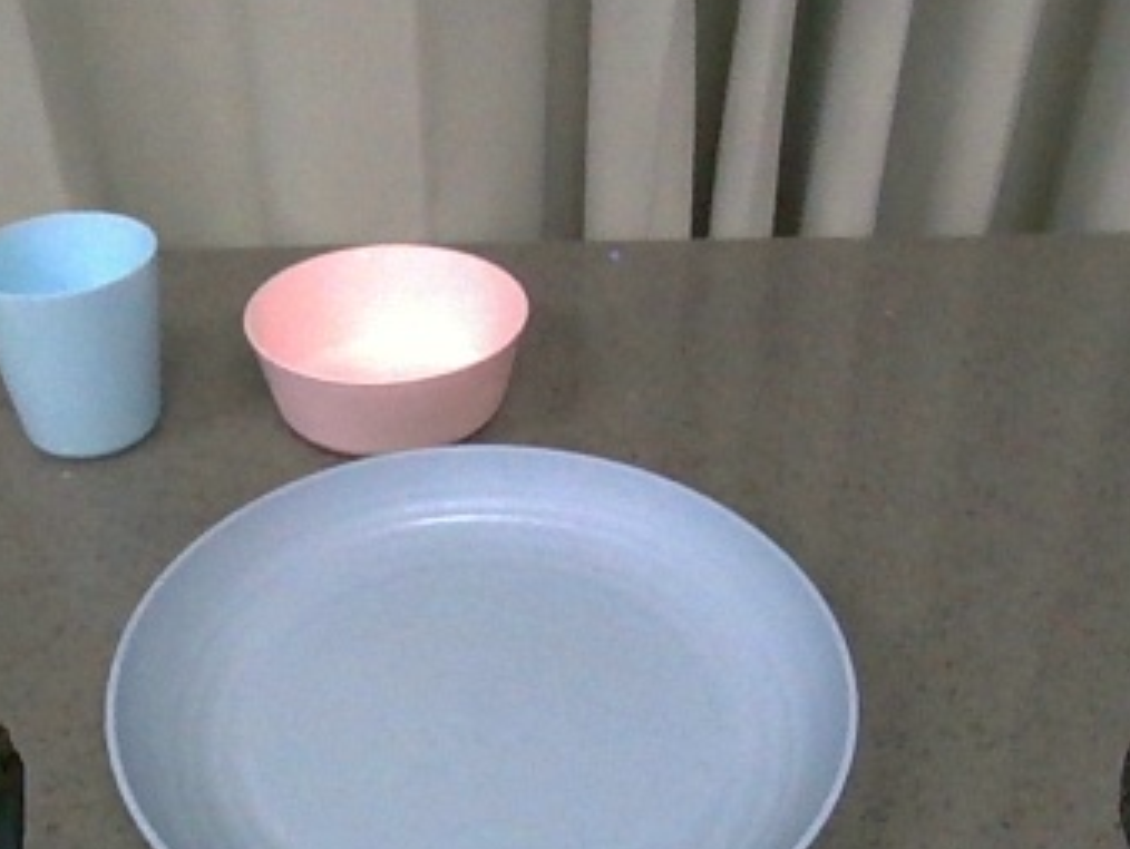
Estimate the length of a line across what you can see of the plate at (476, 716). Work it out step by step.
Actual size ≈ 21.5 cm
Edge pixels: (108, 718), (854, 718)
Apparent size = 854 − 108 = 746 px
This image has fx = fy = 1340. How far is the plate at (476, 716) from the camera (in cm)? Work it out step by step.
Depth = focal length × actual size / apparent size = 1340 × 21.5 / 746 = 38.6 cm
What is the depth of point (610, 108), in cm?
67.8
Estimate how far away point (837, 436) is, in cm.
55.9
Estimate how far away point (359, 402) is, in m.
0.522
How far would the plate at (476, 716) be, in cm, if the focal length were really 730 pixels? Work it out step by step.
Depth = focal length × actual size / apparent size = 730 × 21.5 / 746 = 21.0 cm
